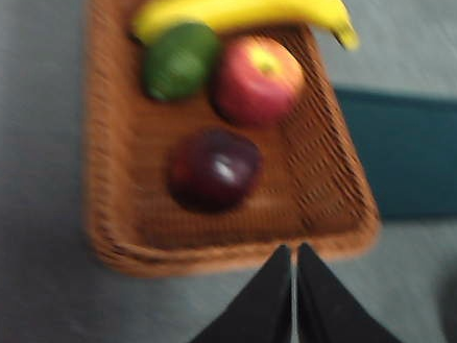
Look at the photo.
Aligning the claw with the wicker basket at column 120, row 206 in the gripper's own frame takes 11 cm left and 7 cm down.
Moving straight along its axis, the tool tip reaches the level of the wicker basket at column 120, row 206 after 16 cm.
